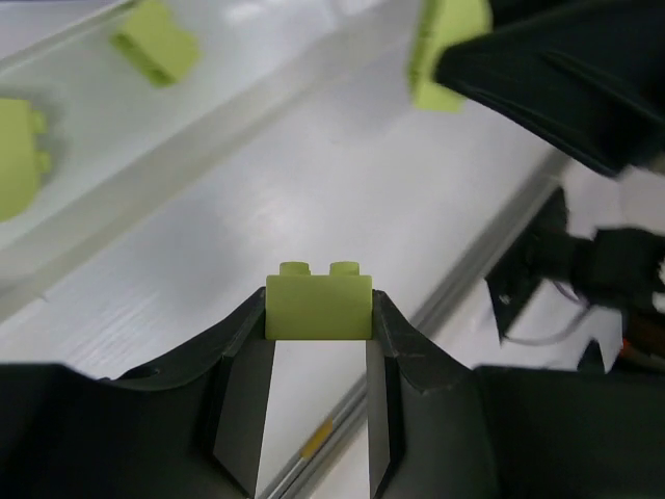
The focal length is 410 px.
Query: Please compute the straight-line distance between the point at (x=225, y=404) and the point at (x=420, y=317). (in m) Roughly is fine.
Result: ~0.35 meters.
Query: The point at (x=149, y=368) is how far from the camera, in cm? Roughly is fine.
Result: ~8 centimeters.
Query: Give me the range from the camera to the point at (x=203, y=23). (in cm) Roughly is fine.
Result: ~22 centimeters.
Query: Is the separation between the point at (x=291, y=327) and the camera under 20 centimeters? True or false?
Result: True.
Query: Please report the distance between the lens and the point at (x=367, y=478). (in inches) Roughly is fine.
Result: ~16 inches.
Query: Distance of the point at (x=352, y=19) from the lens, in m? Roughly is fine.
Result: ~0.28 meters.
